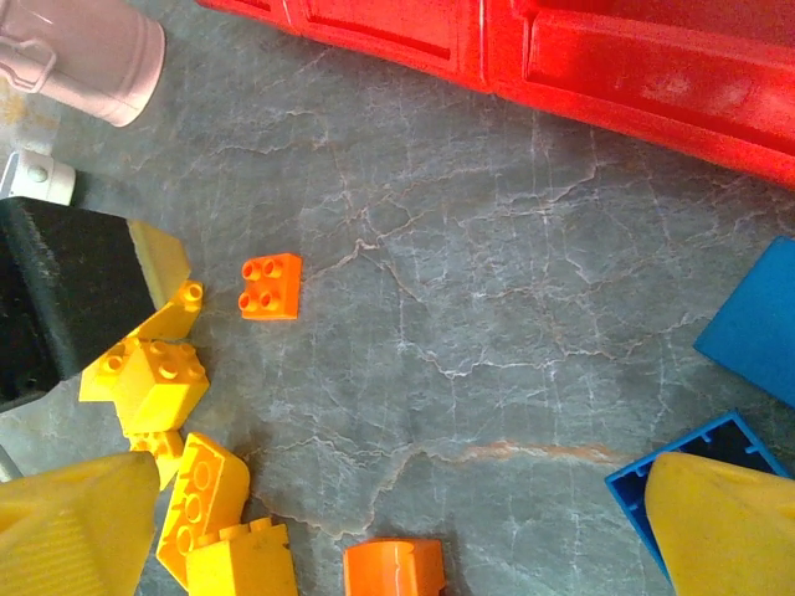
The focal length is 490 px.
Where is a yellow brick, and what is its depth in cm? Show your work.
Location: (244, 559)
Endpoints: (188, 557), (291, 557)
Size in pixels = 291 - 188 = 103 px
Physical size: about 4.3 cm
Distance = focal length * physical size / size in pixels = 490 * 4.3 / 103 = 20.5 cm
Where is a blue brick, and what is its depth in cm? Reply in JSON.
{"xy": [727, 440], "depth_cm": 10.3}
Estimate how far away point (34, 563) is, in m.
0.063
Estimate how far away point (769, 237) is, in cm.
13.6
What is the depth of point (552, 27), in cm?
13.6
